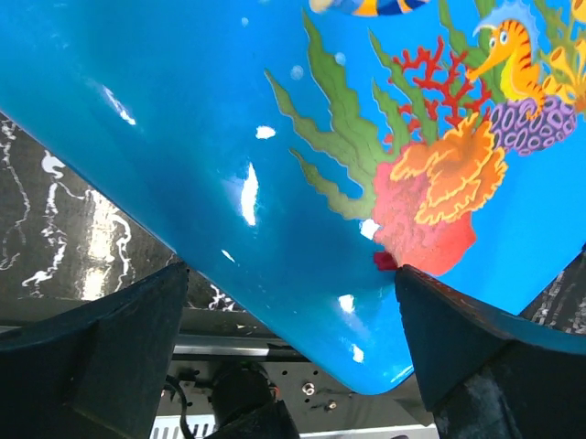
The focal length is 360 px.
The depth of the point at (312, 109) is 4 inches.
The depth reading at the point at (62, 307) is 13 inches.
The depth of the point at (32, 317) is 13 inches.
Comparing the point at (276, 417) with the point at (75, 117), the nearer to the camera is the point at (75, 117).
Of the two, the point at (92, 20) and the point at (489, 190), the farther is the point at (489, 190).
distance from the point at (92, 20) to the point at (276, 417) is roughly 12 inches
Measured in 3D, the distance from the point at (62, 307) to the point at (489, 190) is 14 inches.
